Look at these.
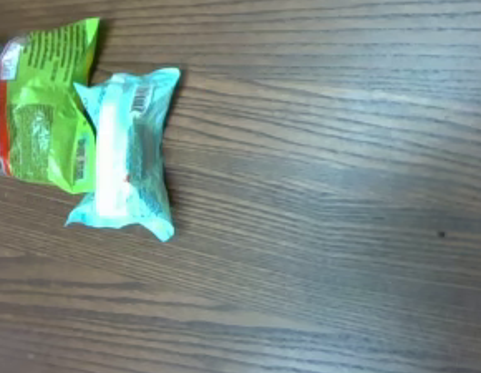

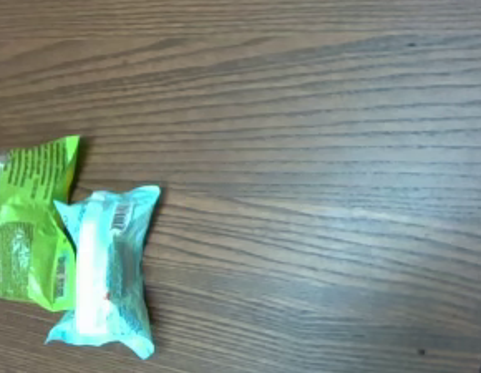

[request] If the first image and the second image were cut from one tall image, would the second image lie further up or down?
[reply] up
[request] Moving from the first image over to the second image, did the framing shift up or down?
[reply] up
